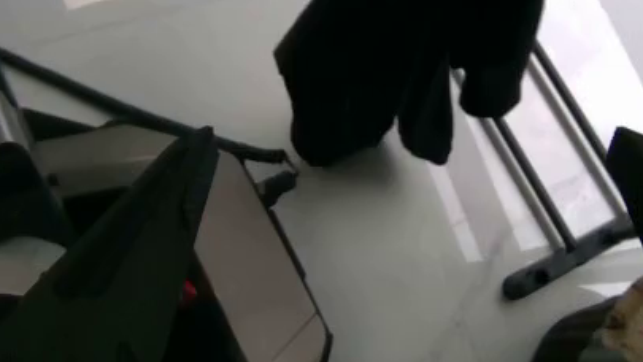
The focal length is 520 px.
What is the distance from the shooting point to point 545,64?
35.88 inches

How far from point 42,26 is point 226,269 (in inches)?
23.84

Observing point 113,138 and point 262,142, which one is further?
point 262,142

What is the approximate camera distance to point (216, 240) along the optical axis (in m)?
0.595

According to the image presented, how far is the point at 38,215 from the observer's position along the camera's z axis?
16.25 inches

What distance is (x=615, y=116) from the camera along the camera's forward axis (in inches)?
36.16

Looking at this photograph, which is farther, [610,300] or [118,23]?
[118,23]

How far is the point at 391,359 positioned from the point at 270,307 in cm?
32.4

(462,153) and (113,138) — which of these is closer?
(113,138)

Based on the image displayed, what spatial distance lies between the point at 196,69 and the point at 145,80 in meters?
0.085

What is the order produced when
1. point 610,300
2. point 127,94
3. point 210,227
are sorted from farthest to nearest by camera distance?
point 127,94
point 610,300
point 210,227

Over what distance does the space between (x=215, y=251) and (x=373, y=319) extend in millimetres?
347

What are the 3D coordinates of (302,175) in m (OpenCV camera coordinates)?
(-0.029, -0.011, 0.878)

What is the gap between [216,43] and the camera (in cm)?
92.0

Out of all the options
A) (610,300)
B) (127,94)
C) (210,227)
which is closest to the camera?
(210,227)

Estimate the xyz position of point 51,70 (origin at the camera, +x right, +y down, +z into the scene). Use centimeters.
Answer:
(-44.2, -18.4, 88.5)

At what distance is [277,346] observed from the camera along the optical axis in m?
0.577

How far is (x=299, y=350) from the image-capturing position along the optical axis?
578mm

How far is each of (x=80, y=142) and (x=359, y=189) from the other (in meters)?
0.434

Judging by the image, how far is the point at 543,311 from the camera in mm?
844

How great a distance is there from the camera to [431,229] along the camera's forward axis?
2.842 feet

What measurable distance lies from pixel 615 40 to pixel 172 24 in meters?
0.838

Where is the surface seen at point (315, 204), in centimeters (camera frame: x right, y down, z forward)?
(-0.8, 3.7, 86.9)
